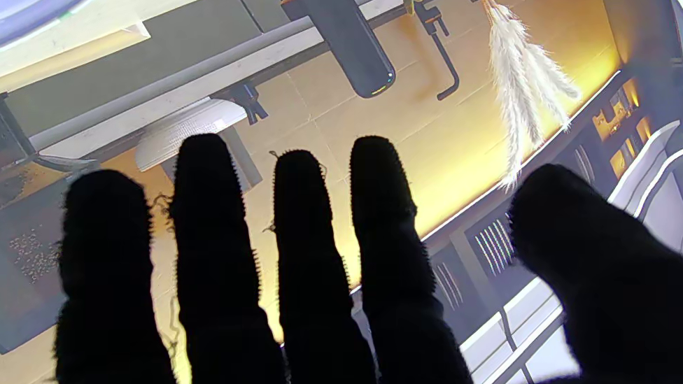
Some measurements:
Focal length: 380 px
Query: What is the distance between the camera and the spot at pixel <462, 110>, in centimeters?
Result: approx. 67.6cm
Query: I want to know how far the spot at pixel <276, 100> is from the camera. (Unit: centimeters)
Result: approx. 53.2cm
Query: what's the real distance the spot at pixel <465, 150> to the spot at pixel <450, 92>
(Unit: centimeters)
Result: approx. 10.5cm
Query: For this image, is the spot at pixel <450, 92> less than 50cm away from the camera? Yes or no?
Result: no
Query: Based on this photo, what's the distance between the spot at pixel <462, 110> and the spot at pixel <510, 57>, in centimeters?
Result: approx. 17.5cm
